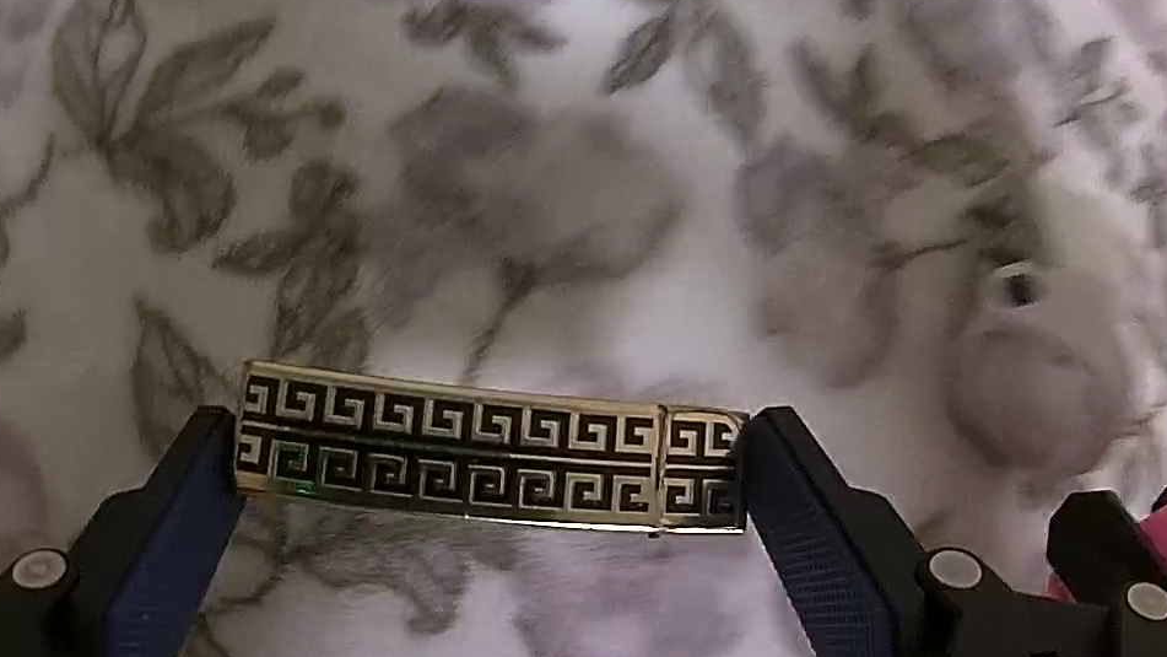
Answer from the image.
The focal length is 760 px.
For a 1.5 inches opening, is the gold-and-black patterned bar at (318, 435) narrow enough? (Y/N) Y
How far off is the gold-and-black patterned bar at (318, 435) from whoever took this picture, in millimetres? 106
